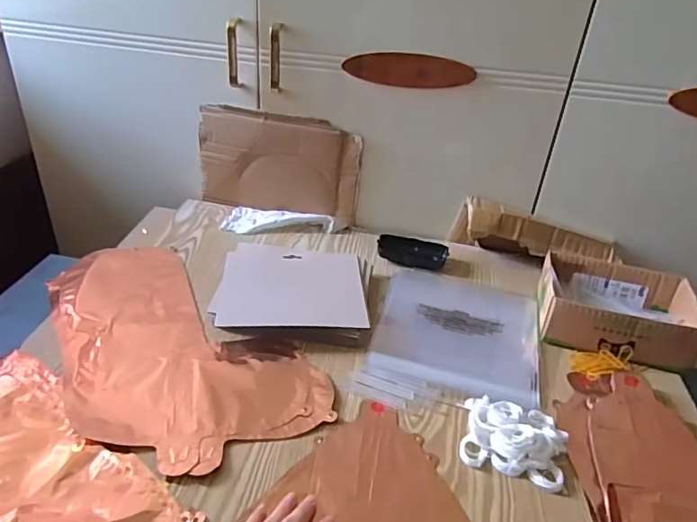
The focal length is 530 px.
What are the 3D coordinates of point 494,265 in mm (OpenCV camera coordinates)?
(235, 6, 875)

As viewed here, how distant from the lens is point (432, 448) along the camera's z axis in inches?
22.33

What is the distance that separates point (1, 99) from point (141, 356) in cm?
80.7

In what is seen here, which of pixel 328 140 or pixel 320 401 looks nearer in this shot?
pixel 320 401

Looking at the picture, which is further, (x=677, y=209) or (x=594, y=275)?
(x=677, y=209)

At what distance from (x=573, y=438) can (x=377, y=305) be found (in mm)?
292

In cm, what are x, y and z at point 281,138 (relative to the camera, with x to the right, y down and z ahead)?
(-11.4, -20.4, 87.2)

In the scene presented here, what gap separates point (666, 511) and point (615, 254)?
459 millimetres

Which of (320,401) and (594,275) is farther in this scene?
(594,275)

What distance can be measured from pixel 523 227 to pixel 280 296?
40.1 centimetres

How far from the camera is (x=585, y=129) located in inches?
31.96

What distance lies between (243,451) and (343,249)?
16.02 inches

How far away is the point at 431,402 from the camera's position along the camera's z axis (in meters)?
0.617

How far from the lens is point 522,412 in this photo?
1.966ft

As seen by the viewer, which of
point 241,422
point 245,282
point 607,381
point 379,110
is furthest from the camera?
point 379,110

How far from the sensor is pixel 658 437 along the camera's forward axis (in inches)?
23.10

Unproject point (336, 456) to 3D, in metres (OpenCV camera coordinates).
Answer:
(-0.013, 0.199, 0.546)

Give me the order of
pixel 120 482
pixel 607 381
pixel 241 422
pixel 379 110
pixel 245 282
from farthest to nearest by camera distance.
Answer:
pixel 379 110 → pixel 245 282 → pixel 607 381 → pixel 241 422 → pixel 120 482

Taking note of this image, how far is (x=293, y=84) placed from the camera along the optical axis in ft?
2.701

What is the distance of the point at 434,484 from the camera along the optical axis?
53.1 cm

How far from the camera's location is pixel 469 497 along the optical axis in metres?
0.524

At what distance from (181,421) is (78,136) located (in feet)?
2.427

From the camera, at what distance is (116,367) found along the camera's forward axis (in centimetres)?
62.2
